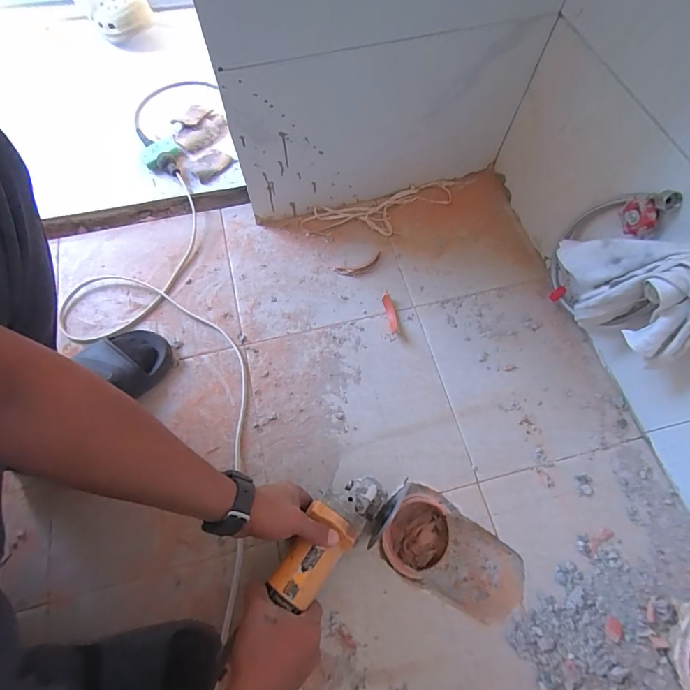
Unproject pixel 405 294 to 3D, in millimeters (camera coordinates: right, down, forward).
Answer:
(109, -91, 704)

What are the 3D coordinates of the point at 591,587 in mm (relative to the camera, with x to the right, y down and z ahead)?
(335, 330, 531)

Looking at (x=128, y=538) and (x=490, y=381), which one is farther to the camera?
(x=490, y=381)

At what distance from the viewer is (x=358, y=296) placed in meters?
0.70

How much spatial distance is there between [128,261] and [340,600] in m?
0.68

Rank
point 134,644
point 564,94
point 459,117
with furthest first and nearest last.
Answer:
point 459,117 → point 564,94 → point 134,644

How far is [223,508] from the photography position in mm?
411

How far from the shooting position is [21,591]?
516 mm

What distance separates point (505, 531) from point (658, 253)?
0.41 m

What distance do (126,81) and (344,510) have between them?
1.33 metres

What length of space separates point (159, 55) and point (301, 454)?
3.716ft

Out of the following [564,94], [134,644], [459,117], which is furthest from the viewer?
[459,117]

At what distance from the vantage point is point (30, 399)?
0.930ft

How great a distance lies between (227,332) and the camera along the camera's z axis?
67.2cm

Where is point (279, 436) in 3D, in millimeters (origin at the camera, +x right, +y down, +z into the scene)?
(-102, 140, 600)

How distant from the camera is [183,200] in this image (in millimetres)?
784

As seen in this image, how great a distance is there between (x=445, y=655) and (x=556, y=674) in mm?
139

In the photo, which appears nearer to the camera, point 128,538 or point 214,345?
point 128,538

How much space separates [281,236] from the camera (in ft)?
2.48

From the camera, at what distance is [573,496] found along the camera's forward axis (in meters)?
0.58

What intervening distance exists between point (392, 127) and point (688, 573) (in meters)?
0.82

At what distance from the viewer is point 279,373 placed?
25.23 inches

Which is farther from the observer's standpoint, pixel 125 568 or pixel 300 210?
pixel 300 210
